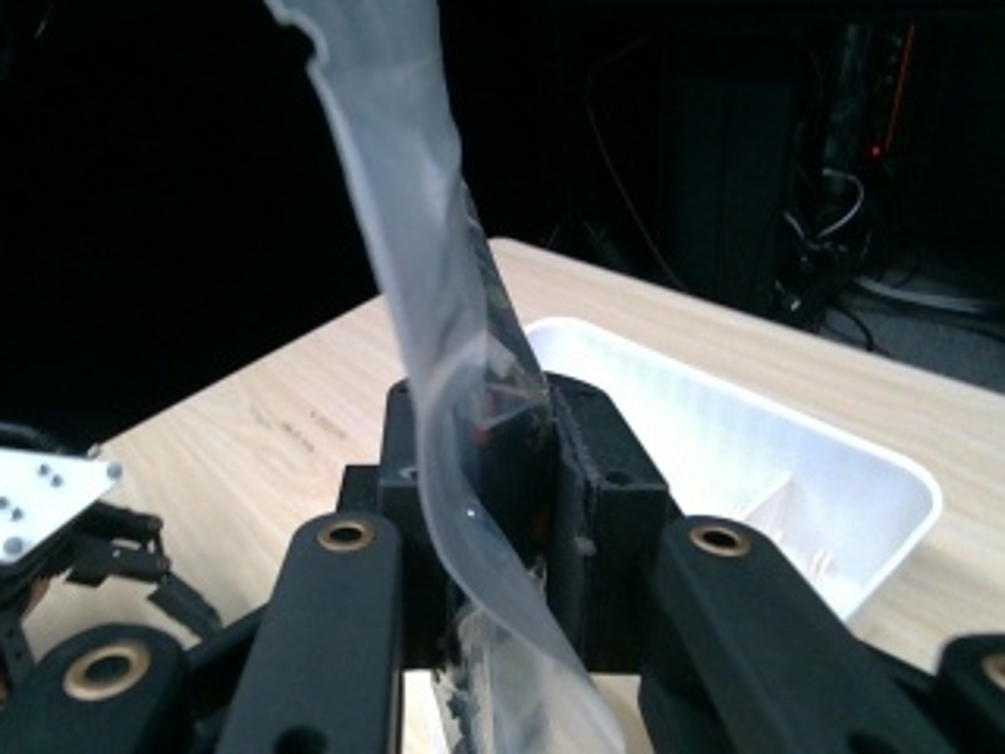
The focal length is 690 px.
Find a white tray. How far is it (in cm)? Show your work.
Pixel: (764, 466)
Opposite edges: (546, 318), (902, 555)
Size in the image = √((902 - 546)² + (555 - 318)²) = 428 px
Physical size ≈ 22.1 cm
Depth = focal length × physical size / size in the image = 690 × 22.1 / 428 = 35.6 cm
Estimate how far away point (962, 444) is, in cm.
41.3
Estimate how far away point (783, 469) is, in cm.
34.4
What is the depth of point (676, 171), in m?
1.438
